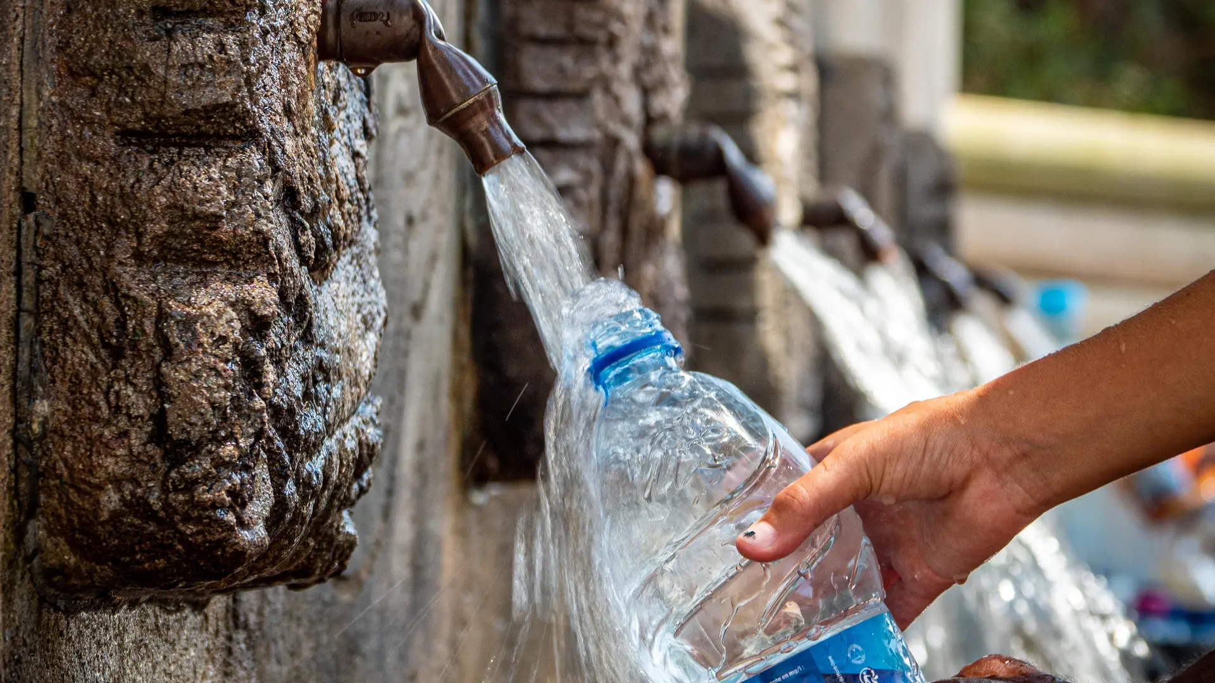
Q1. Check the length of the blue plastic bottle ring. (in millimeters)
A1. 35 millimetres

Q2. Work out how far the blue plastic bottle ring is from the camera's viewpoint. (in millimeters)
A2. 769 millimetres

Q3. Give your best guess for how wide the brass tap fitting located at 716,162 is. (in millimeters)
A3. 37 millimetres

